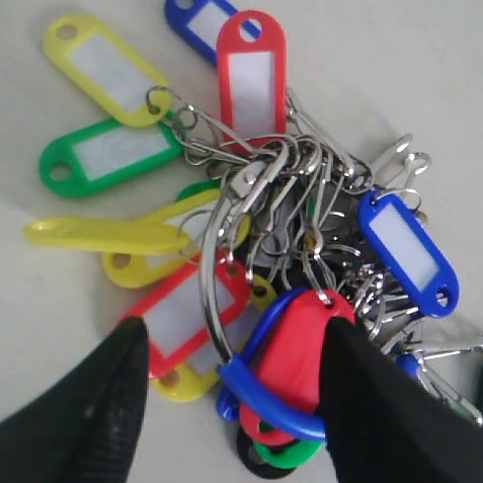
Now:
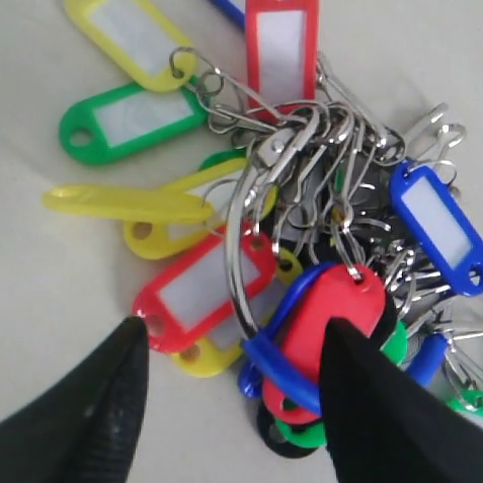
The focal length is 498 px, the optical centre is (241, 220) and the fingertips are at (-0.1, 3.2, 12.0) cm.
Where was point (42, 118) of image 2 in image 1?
[22, 154]
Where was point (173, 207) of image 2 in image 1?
[151, 237]
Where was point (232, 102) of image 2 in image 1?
[206, 136]
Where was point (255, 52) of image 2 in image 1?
[228, 90]
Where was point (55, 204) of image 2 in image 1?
[36, 237]
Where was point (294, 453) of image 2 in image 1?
[273, 473]
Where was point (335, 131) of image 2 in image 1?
[305, 162]
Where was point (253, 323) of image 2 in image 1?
[228, 348]
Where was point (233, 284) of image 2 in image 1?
[208, 311]
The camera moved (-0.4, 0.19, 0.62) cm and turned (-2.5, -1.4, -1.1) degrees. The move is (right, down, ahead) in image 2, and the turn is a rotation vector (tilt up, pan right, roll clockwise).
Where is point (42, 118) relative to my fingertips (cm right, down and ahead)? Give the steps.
In image 1: (22, 154)
Lens distortion: small
Without the rotation = (22, 154) rotated by (2.5, 1.4, 1.1) degrees = (36, 128)
Disparity in y = 128 - 118 = 10 px
Pixels from centre = 128 - 220 = -92 px
Depth = (focal length * move down - pixels from centre * move ahead) / disparity = (498 * 0.19 - (-92) * 0.62) / 10 = (94.62 - (-57.04)) / 10 = 151.66 / 10 = 15.2 cm
Right of the camera = (x - centre x) * depth / focal length = (42 - 241) * 15.2 / 498 = -6.1 cm
Down from the camera = (y - centre y) * depth / focal length = (118 - 220) * 15.2 / 498 = -3.1 cm
From the fingertips = (right, down, depth) - fingertips = (-6.1, -3.1, 15.2) - (-0.1, 3.2, 12.0) = (-6.0, -6.3, 3.2) cm
Between the fingers? no
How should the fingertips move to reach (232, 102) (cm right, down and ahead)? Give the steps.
In image 1: (206, 136)
Lens distortion: small
Without the rotation = (206, 136) rotated by (2.5, 1.4, 1.1) degrees = (220, 113)
Disparity in x = 220 - 232 = -12 px
Pixels from centre = 220 - 241 = -21 px
Depth = (focal length * move right - pixels from centre * move ahead) / disparity = (498 * (-0.4) - (-21) * 0.62) / (-12) = (-199.2 - (-13.02)) / (-12) = -186.18 / (-12) = 15.5 cm
Right of the camera = (x - centre x) * depth / focal length = (232 - 241) * 15.5 / 498 = -0.3 cm
Down from the camera = (y - centre y) * depth / focal length = (102 - 220) * 15.5 / 498 = -3.7 cm
From the fingertips = (right, down, depth) - fingertips = (-0.3, -3.7, 15.5) - (-0.1, 3.2, 12.0) = (-0.2, -6.9, 3.5) cm
Between the fingers? no
